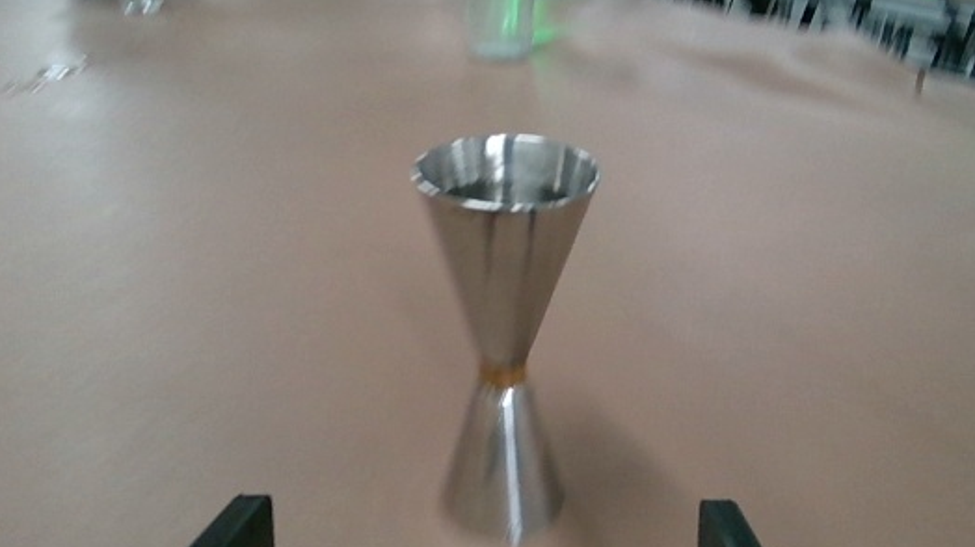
Question: To get my fingers lined up with the jigger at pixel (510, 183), which way and how far do I move sideways?
Answer: About 0.3 cm to the right.

Question: Tool tip moves 3.6 cm along its heading. Still short of the jigger afterwards? Reply YES or NO.
Answer: YES

